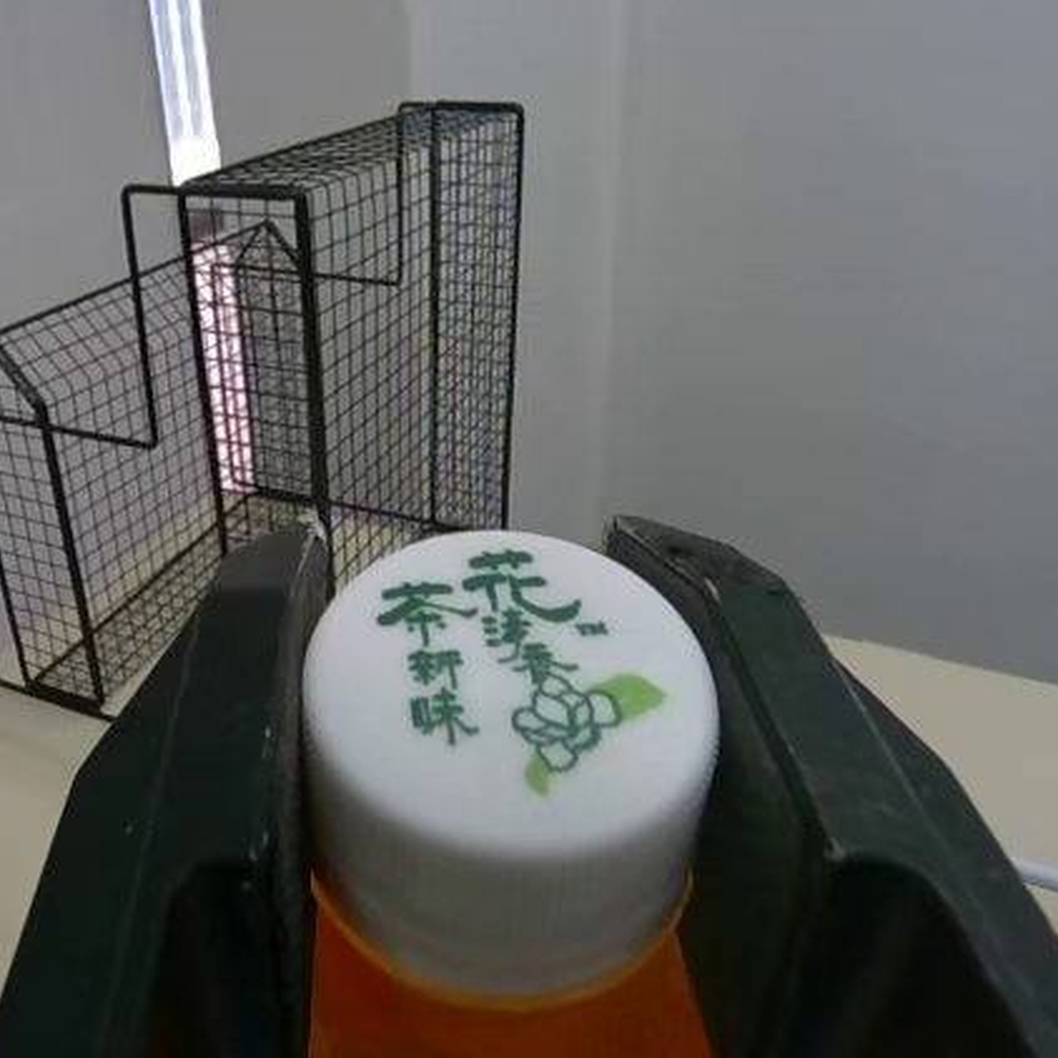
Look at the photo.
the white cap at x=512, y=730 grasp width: 2.7 cm
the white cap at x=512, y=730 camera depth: 6.7 cm
